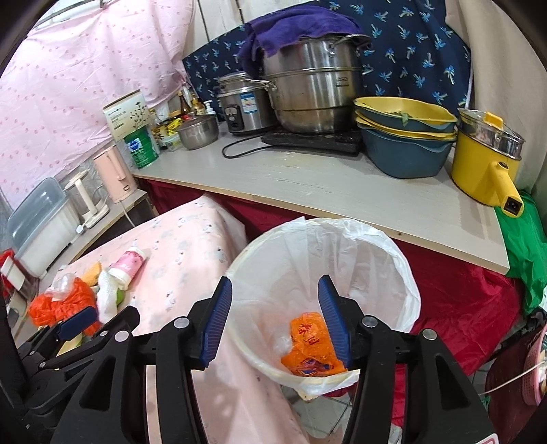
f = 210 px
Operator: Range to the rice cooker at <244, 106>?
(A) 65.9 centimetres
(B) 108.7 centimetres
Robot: A
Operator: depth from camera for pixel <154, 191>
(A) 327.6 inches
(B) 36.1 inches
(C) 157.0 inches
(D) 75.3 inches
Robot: B
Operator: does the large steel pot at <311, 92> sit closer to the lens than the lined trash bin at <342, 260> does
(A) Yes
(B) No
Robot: B
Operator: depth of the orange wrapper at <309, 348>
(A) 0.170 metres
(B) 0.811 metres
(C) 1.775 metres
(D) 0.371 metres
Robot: D
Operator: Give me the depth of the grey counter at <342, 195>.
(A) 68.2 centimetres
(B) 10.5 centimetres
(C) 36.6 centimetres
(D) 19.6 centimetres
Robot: C
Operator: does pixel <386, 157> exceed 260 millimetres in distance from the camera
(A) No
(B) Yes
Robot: B
